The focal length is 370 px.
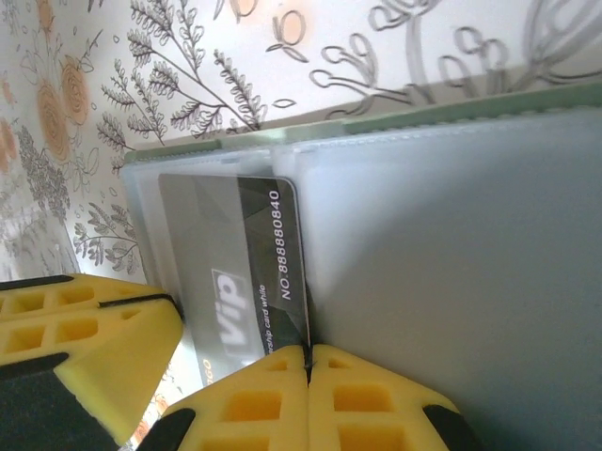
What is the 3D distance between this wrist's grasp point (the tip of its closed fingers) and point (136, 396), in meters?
0.055

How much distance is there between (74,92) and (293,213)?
5.55 inches

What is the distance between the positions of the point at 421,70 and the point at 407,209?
2.5cm

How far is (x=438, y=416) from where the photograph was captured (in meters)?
0.059

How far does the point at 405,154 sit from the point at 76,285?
0.118m

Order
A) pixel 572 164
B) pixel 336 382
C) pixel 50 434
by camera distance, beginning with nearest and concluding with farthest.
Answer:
pixel 572 164, pixel 336 382, pixel 50 434

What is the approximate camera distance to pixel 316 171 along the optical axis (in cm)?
7.9

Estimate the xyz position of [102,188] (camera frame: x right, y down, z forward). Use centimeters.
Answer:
(-9.4, -1.7, 17.0)

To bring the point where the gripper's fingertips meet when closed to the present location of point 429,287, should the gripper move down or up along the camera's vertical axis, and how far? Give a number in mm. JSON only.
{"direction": "up", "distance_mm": 24}

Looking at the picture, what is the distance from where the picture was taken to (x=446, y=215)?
0.063 m

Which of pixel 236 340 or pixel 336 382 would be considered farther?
pixel 236 340

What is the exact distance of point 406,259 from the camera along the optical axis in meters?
0.070

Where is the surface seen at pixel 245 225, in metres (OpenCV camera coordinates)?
(-0.015, 0.000, 0.098)

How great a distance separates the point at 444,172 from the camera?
62mm

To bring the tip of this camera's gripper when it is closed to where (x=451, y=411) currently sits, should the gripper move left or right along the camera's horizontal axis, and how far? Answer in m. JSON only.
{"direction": "right", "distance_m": 0.023}

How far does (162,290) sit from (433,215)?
0.326 feet

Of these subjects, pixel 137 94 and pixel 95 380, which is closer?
pixel 95 380

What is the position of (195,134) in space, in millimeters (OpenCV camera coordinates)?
(-33, -28, 112)

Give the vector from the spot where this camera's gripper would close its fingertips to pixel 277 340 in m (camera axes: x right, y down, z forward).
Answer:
(-0.008, -0.004, 0.009)

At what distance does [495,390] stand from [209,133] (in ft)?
0.309

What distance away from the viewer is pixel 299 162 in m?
0.082

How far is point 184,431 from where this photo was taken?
5.6 centimetres

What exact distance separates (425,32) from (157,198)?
100 mm

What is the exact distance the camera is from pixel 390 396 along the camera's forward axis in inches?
2.65

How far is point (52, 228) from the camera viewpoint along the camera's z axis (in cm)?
24.5

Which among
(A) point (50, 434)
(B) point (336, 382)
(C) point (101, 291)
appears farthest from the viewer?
(C) point (101, 291)

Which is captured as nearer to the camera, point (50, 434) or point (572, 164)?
point (572, 164)
